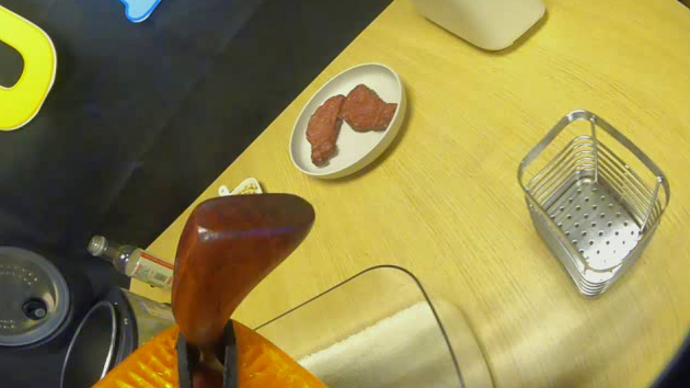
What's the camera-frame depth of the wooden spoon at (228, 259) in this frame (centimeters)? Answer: 9.0cm
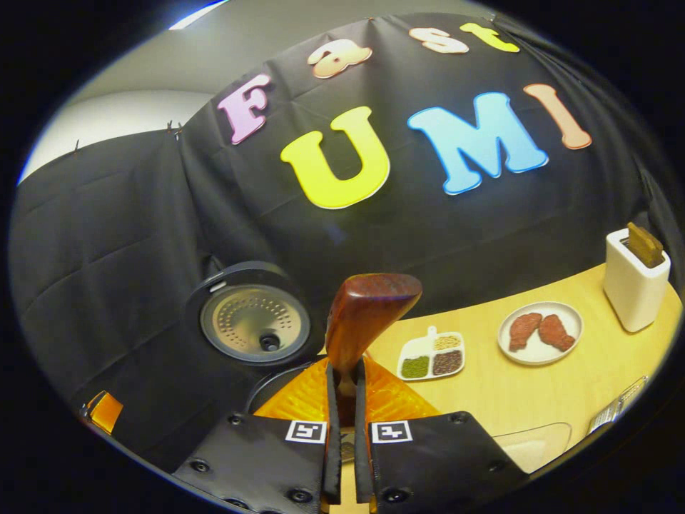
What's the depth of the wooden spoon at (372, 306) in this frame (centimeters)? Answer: 8.8cm
